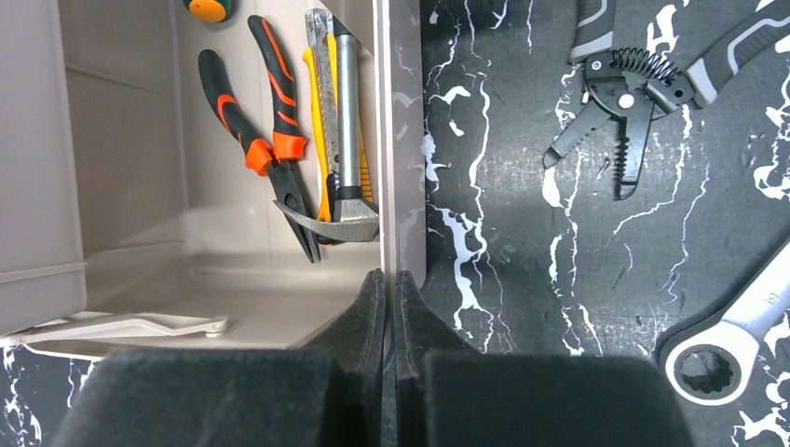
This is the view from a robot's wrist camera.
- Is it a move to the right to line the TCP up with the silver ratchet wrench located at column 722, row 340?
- Yep.
